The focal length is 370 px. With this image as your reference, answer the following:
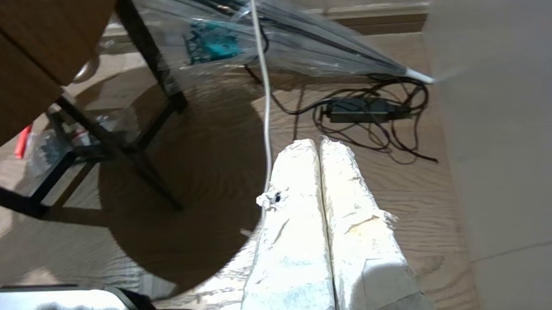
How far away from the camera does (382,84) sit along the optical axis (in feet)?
2.48

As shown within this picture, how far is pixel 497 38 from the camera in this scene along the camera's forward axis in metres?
0.48

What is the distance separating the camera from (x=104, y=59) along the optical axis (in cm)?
88.2

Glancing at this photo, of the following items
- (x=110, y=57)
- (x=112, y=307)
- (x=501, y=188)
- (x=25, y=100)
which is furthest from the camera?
(x=110, y=57)

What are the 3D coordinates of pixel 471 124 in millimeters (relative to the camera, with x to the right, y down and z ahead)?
(303, -47, 577)

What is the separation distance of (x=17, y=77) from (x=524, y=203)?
0.53 meters

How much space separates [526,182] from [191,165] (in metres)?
0.59

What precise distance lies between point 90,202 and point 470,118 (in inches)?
27.53

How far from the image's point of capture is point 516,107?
0.45m

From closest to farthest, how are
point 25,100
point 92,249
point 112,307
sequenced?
1. point 25,100
2. point 112,307
3. point 92,249

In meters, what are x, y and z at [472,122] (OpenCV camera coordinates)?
(0.303, -0.050, 0.572)

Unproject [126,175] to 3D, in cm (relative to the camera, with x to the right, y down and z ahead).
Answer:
(-30.9, 4.3, 75.7)

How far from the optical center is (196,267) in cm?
70.3

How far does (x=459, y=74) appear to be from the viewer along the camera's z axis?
1.983 ft

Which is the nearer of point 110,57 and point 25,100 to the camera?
point 25,100

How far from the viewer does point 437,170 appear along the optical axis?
680mm

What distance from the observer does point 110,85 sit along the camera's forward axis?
2.812 ft

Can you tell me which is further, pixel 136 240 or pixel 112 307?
pixel 136 240

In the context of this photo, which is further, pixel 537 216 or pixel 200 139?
pixel 200 139

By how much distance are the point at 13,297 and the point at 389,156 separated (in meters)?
0.60

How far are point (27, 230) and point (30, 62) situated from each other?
0.54 meters

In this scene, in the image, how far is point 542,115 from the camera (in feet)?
1.31

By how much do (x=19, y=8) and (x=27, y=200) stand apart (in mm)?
525
